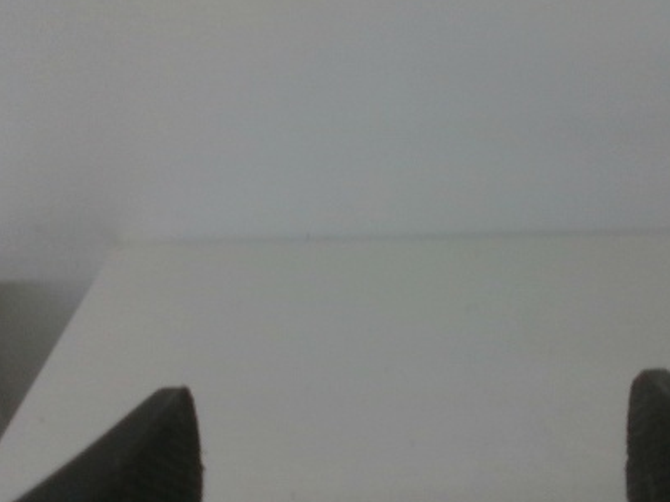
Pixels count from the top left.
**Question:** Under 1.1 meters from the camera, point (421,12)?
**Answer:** Yes

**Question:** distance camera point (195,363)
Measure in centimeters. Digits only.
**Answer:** 53.3

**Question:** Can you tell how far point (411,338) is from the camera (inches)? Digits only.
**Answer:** 21.3

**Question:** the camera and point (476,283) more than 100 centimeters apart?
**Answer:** No

